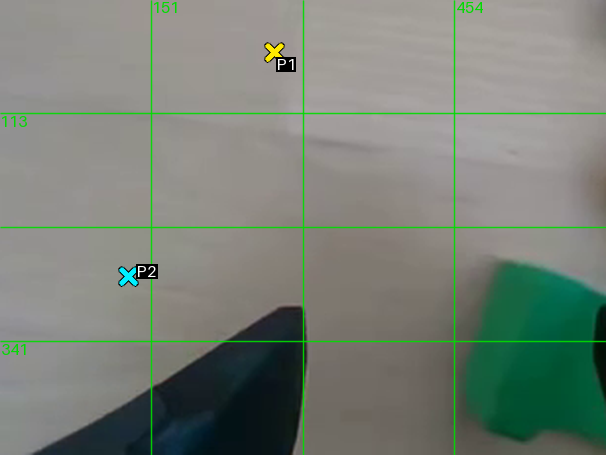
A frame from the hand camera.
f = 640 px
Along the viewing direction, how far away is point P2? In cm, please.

14.2

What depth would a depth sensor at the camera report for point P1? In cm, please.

13.9

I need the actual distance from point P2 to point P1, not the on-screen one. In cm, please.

5.7

